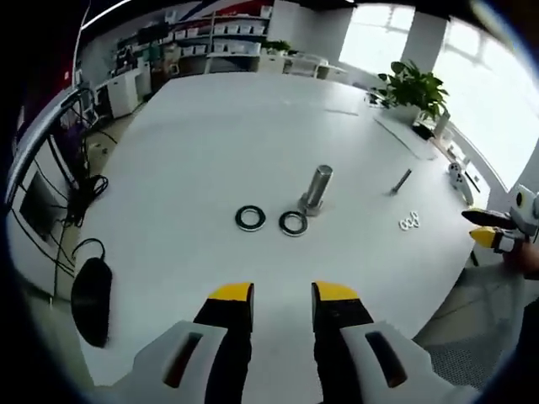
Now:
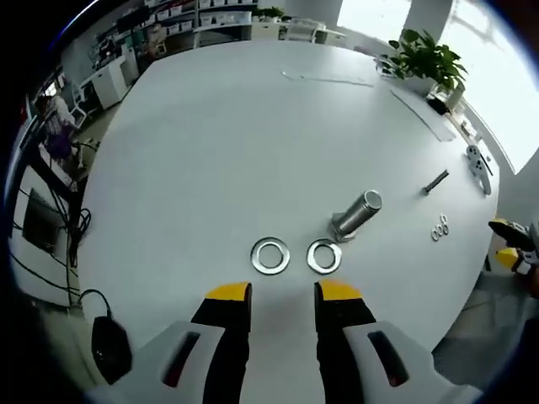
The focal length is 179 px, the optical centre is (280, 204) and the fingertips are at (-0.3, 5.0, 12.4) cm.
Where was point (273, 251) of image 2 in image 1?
[253, 215]
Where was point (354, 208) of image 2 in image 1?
[314, 181]
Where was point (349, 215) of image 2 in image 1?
[312, 189]
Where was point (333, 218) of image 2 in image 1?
[302, 197]
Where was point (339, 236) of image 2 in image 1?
[307, 210]
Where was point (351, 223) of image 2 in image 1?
[314, 195]
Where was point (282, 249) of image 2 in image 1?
[260, 215]
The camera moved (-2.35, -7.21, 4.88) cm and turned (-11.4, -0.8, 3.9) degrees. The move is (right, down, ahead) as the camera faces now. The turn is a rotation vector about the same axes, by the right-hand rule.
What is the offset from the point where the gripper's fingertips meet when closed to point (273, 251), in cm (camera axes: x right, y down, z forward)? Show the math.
Same point in image 1: (253, 215)
Lens distortion: small
Corrected for the turn = (253, 215) rotated by (11.4, 0.8, -3.9) degrees = (255, 181)
Parallax in y = 181 - 251 = -70 px
Pixels from centre = 181 - 204 = -23 px
Depth = (focal length * move down - pixels from centre * move ahead) / parallax = (179 * (-7.21) - (-23) * 4.88) / (-70) = (-1290.59 - (-112.24)) / (-70) = -1178.35 / (-70) = 16.8 cm
Right of the camera ~ -0.7 cm
Down from the camera ~ 4.6 cm
Offset = (right, down, depth) - fingertips = (-0.7, 4.6, 16.8) - (-0.3, 5.0, 12.4) = (-0.4, -0.4, 4.4) cm
Is that point where the fingertips would close? no
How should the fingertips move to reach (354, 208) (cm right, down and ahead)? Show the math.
Same point in image 1: (314, 181)
Lens distortion: small
Corrected for the turn = (314, 181) rotated by (11.4, 0.8, -3.9) degrees = (315, 141)
Parallax in y = 141 - 208 = -67 px
Pixels from centre = 141 - 204 = -63 px
Depth = (focal length * move down - pixels from centre * move ahead) / parallax = (179 * (-7.21) - (-63) * 4.88) / (-67) = (-1290.59 - (-307.44)) / (-67) = -983.15 / (-67) = 14.7 cm
Right of the camera ~ 6.5 cm
Down from the camera ~ 0.3 cm
Offset = (right, down, depth) - fingertips = (6.5, 0.3, 14.7) - (-0.3, 5.0, 12.4) = (6.8, -4.7, 2.3) cm
Is that point where the fingertips would close? no
